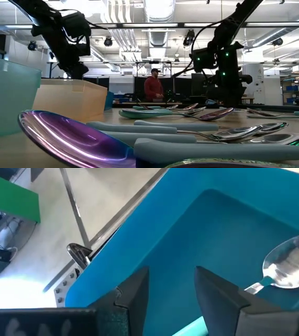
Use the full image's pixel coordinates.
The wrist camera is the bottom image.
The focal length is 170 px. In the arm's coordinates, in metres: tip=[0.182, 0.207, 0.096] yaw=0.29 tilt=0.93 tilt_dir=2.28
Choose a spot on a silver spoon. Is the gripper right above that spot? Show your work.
Silver spoon: pixel (291, 262)
Going straight down, the gripper lands at: (211, 297)
Error right in the image ~ 0.080 m
Error up in the image ~ 0.022 m
Image right, in the arm's axes = (cos(yaw), sin(yaw)) = (cos(0.29), sin(0.29)) = (0.958, 0.286)
Image up, in the arm's axes = (-sin(yaw), cos(yaw)) = (-0.286, 0.958)
Move = error right * image right + error up * image up = 0.080 * (0.958, 0.286) + 0.022 * (-0.286, 0.958) = (0.070, 0.044) m
New position = tip + move = (0.182, 0.207) + (0.070, 0.044) = (0.252, 0.251) m
Distance to move = sqrt(0.070**2 + 0.044**2) = 0.083 m
Lined up (within 0.02 m)? 0.083 >= 0.02, so no
